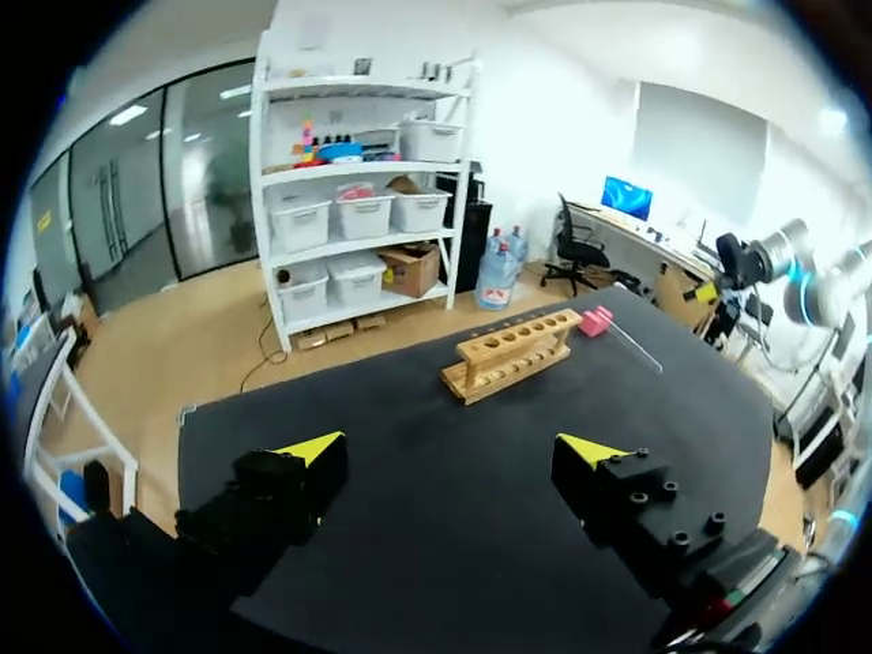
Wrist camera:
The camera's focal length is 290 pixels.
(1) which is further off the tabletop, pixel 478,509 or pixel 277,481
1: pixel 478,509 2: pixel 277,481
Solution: 2
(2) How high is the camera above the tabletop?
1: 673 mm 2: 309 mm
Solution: 2
